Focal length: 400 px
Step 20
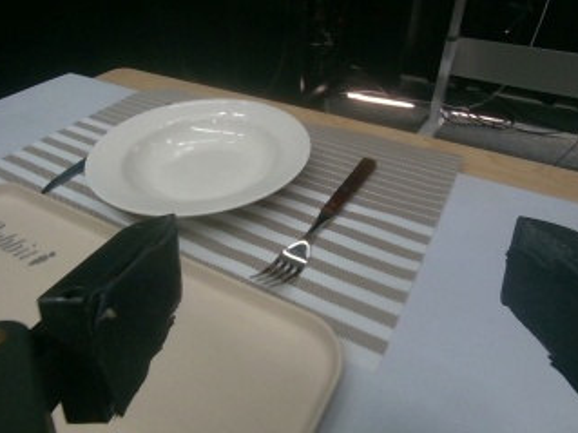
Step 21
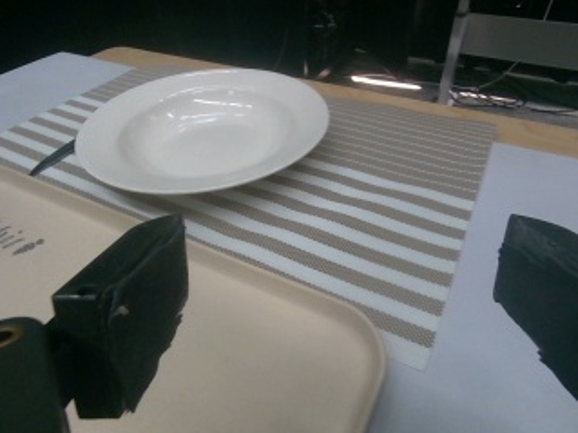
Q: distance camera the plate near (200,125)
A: Approximately 15.4 inches.
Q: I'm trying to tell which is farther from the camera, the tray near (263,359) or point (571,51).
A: Point (571,51).
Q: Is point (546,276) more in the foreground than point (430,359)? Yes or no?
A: Yes.
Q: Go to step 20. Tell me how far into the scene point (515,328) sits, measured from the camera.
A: Approximately 10.4 inches.
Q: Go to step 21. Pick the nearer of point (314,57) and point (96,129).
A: Point (96,129).
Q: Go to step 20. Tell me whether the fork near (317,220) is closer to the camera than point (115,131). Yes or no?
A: Yes.
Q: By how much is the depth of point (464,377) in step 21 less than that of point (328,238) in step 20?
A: 5.4 inches.
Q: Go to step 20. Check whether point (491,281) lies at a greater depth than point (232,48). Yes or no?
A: No.
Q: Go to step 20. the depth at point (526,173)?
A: Approximately 17.1 inches.
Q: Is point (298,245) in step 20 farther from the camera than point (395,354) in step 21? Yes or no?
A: Yes.
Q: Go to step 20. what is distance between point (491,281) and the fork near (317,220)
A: Approximately 5.8 inches.
